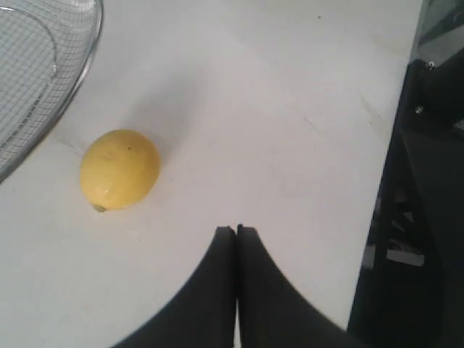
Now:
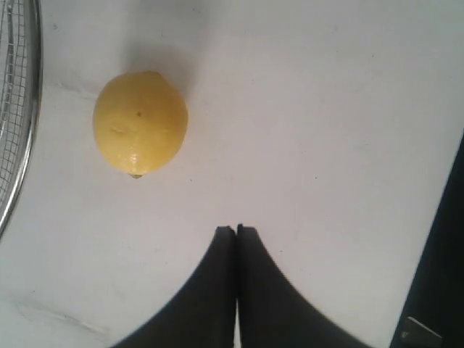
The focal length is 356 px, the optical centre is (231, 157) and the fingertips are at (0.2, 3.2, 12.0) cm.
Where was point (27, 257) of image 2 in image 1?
out of view
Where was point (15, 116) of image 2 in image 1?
[15, 147]
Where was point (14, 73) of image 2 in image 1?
[31, 118]
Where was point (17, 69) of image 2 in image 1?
[36, 116]
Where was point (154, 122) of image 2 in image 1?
[139, 157]
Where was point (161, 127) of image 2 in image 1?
[141, 163]
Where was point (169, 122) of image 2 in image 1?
[148, 163]
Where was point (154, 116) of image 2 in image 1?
[139, 153]
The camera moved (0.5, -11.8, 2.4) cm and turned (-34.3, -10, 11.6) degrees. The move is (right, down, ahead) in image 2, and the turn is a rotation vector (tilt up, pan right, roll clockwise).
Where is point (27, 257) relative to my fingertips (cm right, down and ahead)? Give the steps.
Same point in image 1: out of view, so can't triangulate
Estimated depth ≈ 26.8 cm
Right of the camera ≈ -15.1 cm
Down from the camera ≈ 7.4 cm
From the fingertips = (right, down, depth) - fingertips = (-15.1, 7.4, 26.8) - (0.2, 3.2, 12.0) = (-15.3, 4.2, 14.8) cm
Between the fingers? no
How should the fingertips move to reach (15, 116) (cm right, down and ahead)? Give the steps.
Same point in image 1: (15, 147)
Lens distortion: small
Without the rotation = (15, 147) rotated by (34.3, 10, -11.6) degrees = (44, -39)
Parallax in y = -39 - 116 = -155 px
Pixels from centre = -39 - 157 = -196 px
Depth = (focal length * move down - pixels from centre * move ahead) / parallax = (356 * (-11.8) - (-196) * 2.4) / (-155) = (-4200.8 - (-470.4)) / (-155) = -3730.4 / (-155) = 24.1 cm
Right of the camera ≈ -14.4 cm
Down from the camera ≈ -2.8 cm
From the fingertips = (right, down, depth) - fingertips = (-14.4, -2.8, 24.1) - (0.2, 3.2, 12.0) = (-14.6, -6.0, 12.1) cm
Between the fingers? no
